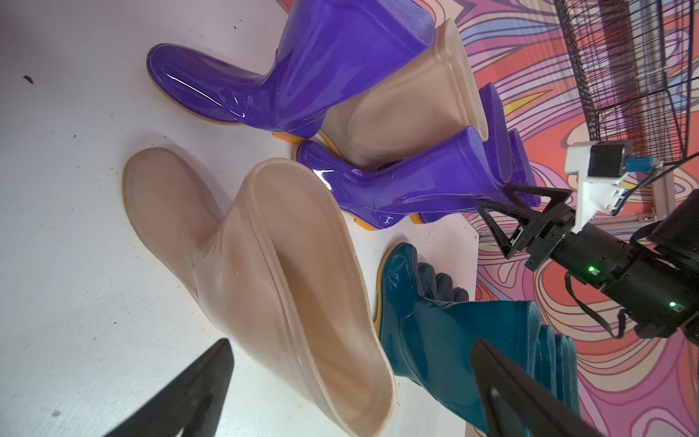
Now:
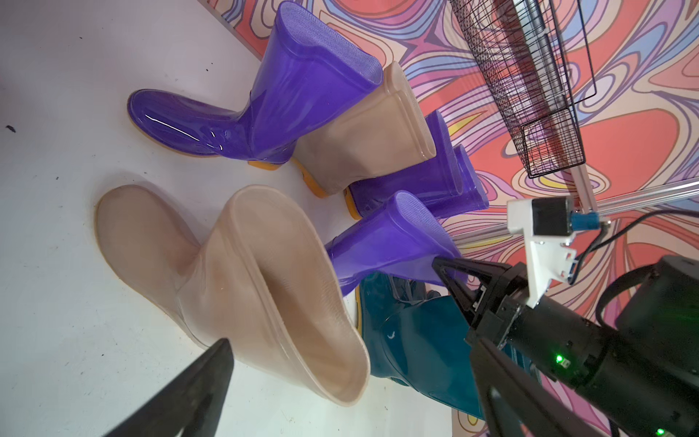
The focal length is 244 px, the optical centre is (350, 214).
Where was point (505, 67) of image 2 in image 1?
[587, 33]
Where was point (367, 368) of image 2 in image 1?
[390, 393]
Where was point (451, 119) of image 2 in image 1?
[505, 98]
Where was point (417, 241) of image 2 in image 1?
moved
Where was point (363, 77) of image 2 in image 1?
[412, 35]
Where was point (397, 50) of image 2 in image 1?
[451, 9]
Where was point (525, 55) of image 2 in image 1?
[620, 18]
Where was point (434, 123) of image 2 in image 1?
[486, 100]
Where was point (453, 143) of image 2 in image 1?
[507, 125]
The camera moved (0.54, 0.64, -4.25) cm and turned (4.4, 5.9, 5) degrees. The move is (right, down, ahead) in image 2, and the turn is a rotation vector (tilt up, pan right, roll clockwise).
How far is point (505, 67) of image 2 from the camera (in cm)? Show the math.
Match in image 1: (587, 33)
Lens distortion: small, but non-square pixels can throw off triangulation
Estimated depth ~ 51.5 cm
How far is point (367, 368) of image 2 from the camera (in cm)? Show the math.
Match in image 1: (390, 393)
Lens distortion: small, but non-square pixels can throw off triangulation
Estimated depth ~ 19.7 cm
